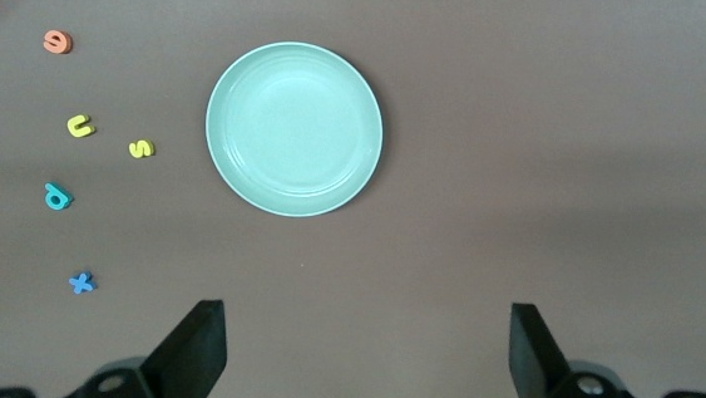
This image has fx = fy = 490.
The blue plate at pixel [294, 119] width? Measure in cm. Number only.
19.8
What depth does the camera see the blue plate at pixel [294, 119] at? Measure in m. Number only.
0.563
